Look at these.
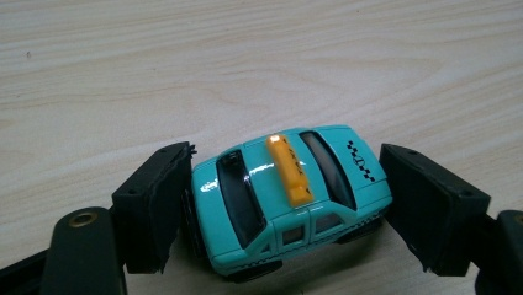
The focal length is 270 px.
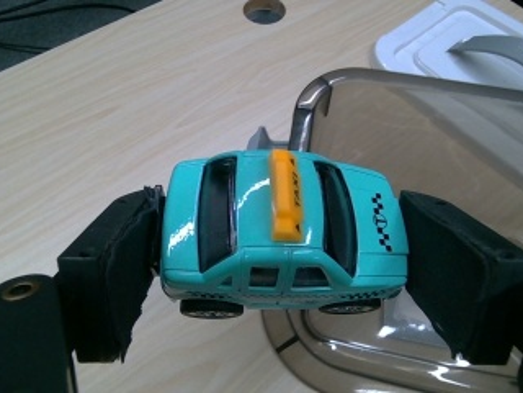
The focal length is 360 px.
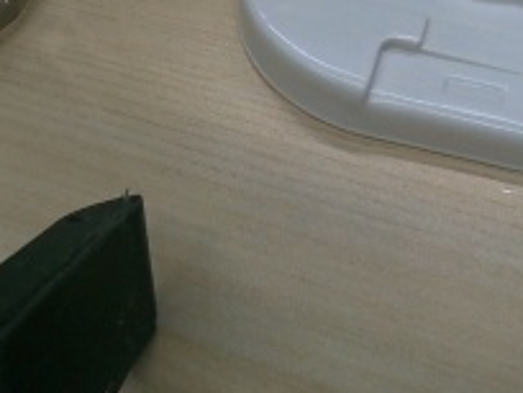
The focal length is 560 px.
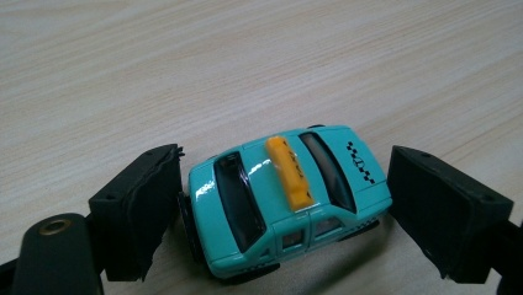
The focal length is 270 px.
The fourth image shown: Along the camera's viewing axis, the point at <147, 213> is 2.7 inches out.
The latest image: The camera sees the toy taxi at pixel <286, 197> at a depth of 2.8 inches.
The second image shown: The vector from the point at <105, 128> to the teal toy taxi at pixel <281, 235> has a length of 12.3 inches.
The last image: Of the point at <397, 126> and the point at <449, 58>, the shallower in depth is the point at <397, 126>.
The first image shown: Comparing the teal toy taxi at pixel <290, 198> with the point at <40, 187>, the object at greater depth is the point at <40, 187>.
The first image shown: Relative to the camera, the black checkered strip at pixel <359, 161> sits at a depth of 3.1 inches.
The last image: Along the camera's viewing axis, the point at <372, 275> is 3.7 inches out.
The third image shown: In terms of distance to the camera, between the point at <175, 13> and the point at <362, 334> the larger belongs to the point at <175, 13>.
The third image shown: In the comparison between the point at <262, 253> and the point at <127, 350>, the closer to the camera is the point at <127, 350>.
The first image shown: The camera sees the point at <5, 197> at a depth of 4.1 inches.
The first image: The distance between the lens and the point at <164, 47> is 5.8 inches.
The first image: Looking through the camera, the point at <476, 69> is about 5.5 inches away.
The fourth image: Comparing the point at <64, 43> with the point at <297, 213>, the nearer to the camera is the point at <297, 213>.
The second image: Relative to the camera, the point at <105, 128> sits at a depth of 13.1 inches.
